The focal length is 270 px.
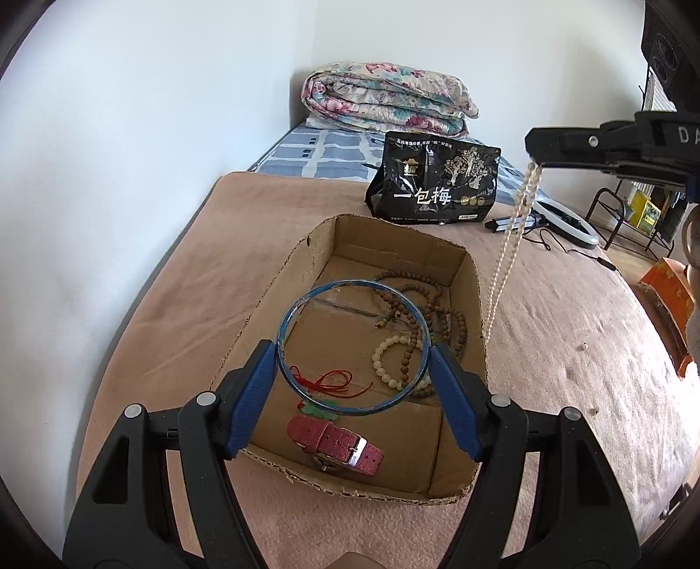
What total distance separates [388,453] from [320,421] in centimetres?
7.6

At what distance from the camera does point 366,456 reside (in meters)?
0.133

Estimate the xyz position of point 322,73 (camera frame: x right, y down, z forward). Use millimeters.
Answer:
(-108, -767, 811)

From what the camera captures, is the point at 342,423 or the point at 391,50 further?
the point at 391,50

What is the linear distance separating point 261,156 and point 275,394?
2.319 feet

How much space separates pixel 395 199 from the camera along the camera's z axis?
0.401m

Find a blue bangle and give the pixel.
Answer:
(353, 346)

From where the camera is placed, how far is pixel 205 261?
1.037 ft

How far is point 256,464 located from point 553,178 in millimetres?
2281

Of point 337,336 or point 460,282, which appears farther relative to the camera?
point 460,282

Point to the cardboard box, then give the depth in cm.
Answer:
[280,280], 22.7 cm

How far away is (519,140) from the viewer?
137.6 centimetres

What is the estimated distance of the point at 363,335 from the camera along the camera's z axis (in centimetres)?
25.8

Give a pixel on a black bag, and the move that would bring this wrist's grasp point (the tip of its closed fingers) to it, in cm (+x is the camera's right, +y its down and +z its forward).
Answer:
(433, 184), offset (13.5, -18.3, 27.8)

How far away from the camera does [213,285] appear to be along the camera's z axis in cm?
28.9

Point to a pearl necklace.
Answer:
(510, 245)

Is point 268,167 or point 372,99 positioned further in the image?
point 372,99

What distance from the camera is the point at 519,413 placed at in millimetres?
62

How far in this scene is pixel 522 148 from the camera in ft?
4.623

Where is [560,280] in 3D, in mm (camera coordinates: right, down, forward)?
(374, 9, 375)

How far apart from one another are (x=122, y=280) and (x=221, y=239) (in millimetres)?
157

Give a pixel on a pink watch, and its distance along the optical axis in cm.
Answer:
(337, 444), 13.0 cm
